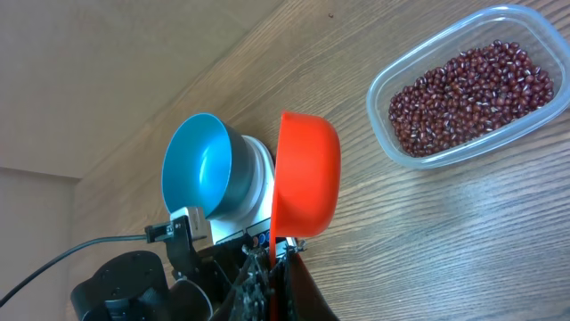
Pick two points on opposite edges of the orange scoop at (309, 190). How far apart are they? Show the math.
True span ≈ 1.9 cm
Opposite edges: (274, 188), (337, 193)
Span in the image = √((337 - 274)² + (193 - 188)²) = 63 px
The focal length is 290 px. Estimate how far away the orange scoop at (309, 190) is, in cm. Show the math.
Depth = focal length · true span / span in the image = 290 · 1.9 / 63 = 8.7 cm
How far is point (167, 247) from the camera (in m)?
0.352
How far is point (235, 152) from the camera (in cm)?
38.8
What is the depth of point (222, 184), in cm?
47.7
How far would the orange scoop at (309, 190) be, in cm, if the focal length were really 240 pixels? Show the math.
Depth = focal length · true span / span in the image = 240 · 1.9 / 63 = 7.2 cm
